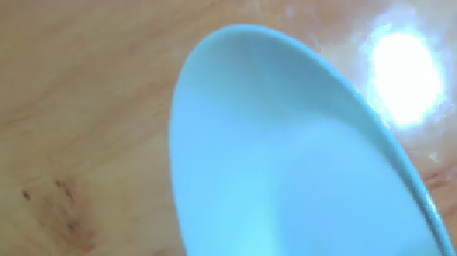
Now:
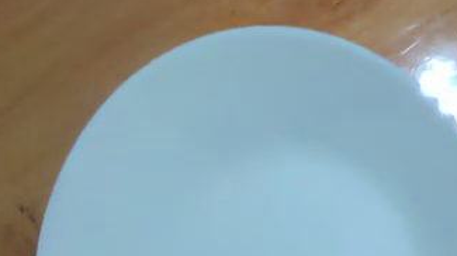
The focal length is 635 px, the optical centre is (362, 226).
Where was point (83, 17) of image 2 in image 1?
[114, 18]
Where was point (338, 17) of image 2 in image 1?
[338, 32]
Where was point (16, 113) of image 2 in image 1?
[52, 100]
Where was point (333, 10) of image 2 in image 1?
[334, 25]
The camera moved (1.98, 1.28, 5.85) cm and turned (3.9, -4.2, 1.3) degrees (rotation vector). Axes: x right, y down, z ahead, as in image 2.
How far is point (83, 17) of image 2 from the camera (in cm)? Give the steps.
In image 1: (114, 18)
Lens distortion: small
Corrected for the turn = (114, 18) rotated by (-3.9, 4.2, -1.3) degrees = (166, 74)
Disparity in x = 166 - 83 = 83 px
Pixels from centre = 166 - 362 = -196 px
Depth = (focal length * move right - pixels from centre * move ahead) / disparity = (635 * 1.98 - (-196) * 5.85) / 83 = (1257.3 - (-1146.6)) / 83 = 2403.9 / 83 = 29.0 cm
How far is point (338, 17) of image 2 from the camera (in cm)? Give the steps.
In image 1: (338, 32)
Lens distortion: small
Corrected for the turn = (338, 32) rotated by (-3.9, 4.2, -1.3) degrees = (381, 78)
Disparity in y = 78 - 17 = 61 px
Pixels from centre = 78 - 226 = -148 px
Depth = (focal length * move down - pixels from centre * move ahead) / disparity = (635 * 1.28 - (-148) * 5.85) / 61 = (812.8 - (-865.8)) / 61 = 1678.6 / 61 = 27.5 cm
